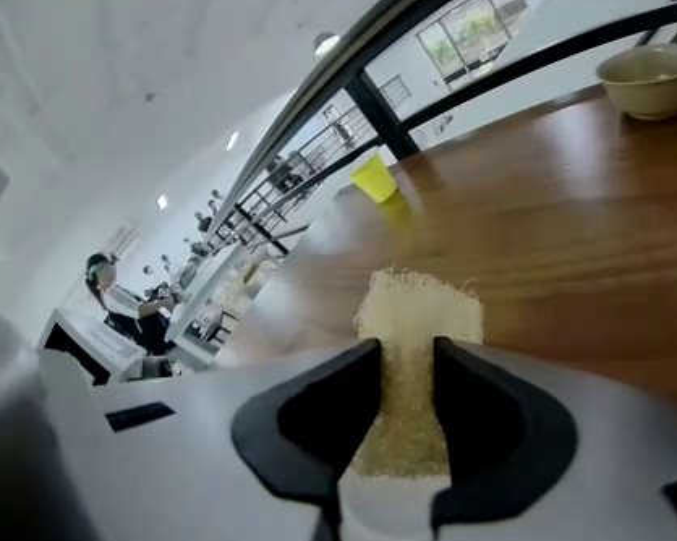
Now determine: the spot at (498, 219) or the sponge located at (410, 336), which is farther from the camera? the spot at (498, 219)
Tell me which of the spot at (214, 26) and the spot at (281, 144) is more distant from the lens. the spot at (214, 26)
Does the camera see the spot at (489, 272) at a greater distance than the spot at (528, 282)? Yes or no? yes
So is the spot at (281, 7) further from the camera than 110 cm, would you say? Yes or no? yes
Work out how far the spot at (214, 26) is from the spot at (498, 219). 473.5 cm
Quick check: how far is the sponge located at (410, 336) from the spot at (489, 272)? 10.0 cm
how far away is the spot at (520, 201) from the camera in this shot 17.4 cm
